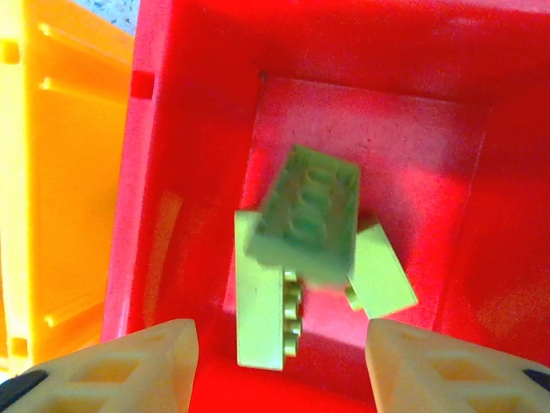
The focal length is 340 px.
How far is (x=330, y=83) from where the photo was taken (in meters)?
0.143

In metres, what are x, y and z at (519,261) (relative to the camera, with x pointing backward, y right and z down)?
(-0.095, 0.069, 0.015)

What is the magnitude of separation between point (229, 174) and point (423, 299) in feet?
0.329

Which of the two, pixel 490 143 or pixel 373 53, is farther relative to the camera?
pixel 490 143

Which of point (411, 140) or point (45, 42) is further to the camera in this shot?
point (411, 140)

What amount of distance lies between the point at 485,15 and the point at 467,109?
7.3 centimetres

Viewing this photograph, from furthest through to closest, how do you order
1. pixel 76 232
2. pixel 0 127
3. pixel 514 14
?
1. pixel 76 232
2. pixel 0 127
3. pixel 514 14

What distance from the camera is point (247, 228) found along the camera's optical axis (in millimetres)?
126

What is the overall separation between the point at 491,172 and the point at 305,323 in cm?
10.2

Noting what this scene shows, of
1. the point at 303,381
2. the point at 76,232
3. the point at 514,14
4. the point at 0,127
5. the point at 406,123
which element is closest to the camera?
the point at 514,14

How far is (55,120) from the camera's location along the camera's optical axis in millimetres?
103

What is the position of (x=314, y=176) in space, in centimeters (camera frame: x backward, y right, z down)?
(-12.2, 1.4, -1.2)

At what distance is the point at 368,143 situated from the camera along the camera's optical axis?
145 mm

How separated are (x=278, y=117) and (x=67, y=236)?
9.5cm

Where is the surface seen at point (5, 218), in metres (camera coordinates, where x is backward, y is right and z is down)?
(-0.099, -0.081, 0.002)

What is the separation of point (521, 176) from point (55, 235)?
14.8 centimetres

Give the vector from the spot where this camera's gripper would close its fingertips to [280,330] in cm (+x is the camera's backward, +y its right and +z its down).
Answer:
(-3.7, 0.0, 1.2)

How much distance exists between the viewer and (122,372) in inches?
2.79

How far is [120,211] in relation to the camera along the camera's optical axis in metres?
0.089

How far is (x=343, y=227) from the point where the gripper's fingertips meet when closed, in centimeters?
3.5

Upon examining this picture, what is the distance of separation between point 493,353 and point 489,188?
72mm

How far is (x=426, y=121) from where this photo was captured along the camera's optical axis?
5.45 inches

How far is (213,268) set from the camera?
0.483ft

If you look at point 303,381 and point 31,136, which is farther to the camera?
point 303,381

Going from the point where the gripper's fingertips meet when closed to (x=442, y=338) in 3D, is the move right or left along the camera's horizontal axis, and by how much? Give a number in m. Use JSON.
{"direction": "right", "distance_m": 0.036}

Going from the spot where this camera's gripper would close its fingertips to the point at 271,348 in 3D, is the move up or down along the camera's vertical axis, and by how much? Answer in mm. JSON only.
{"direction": "down", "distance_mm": 20}

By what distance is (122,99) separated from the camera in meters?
0.128
